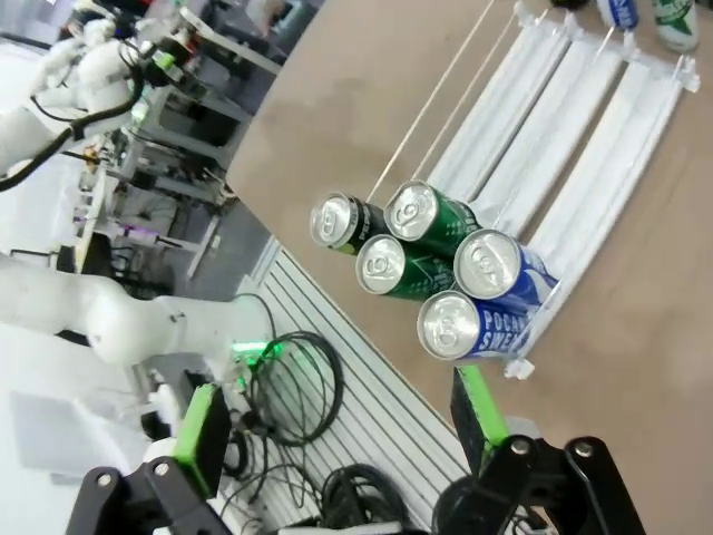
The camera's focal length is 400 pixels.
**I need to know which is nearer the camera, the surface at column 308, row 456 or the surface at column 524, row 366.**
surface at column 524, row 366

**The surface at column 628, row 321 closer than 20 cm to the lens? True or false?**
False

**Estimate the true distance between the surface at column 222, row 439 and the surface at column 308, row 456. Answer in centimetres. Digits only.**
68.1

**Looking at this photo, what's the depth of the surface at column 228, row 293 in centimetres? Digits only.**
232.6

